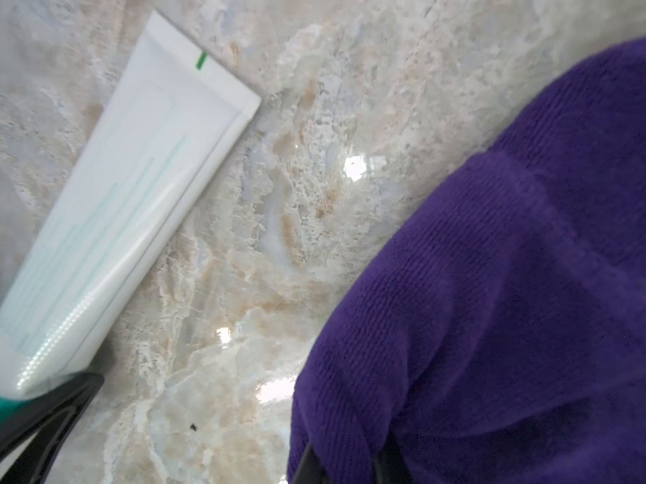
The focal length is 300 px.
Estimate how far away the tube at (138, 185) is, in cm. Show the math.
True span ≈ 15.6 cm
Edge pixels: (28, 399), (206, 56)
Span in pixels = √((206 − 28)² + (399 − 56)²) = 386 px
Depth = focal length × true span ÷ span in pixels = 300 × 15.6 ÷ 386 = 12.1 cm
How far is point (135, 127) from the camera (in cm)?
11.8
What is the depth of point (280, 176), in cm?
11.3
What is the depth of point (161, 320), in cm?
13.7
